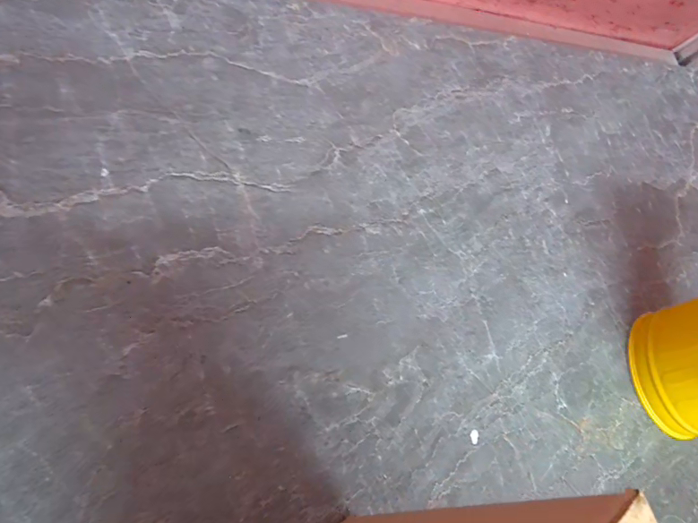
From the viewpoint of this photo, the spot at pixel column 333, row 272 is 34 centimetres away.
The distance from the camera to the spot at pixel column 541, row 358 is 40 centimetres.
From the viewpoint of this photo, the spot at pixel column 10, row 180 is 27 centimetres away.
